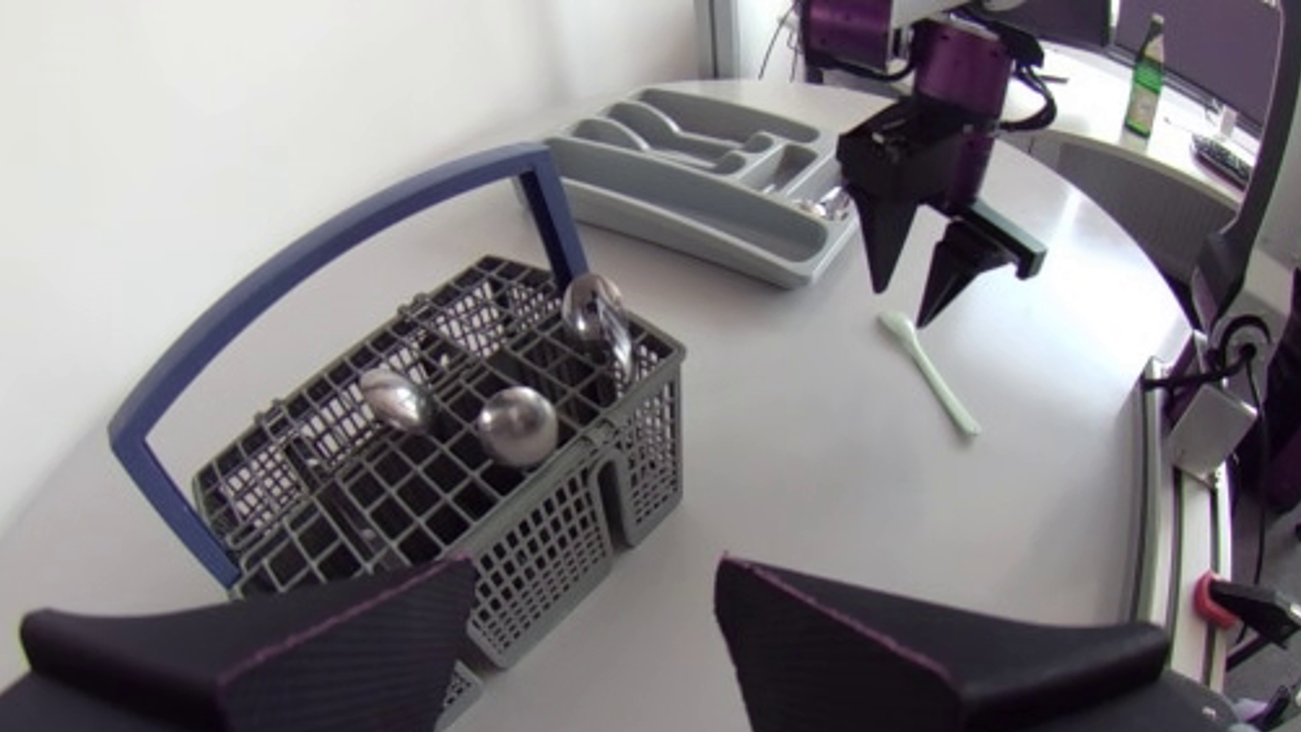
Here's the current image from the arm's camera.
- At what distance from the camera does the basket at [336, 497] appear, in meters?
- It's roughly 0.233 meters from the lens.
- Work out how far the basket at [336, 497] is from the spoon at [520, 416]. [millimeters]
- Somewhere around 96 millimeters.
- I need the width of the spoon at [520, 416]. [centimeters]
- Probably around 2.8 centimeters.
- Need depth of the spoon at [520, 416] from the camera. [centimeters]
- Estimated at 20.3 centimeters.
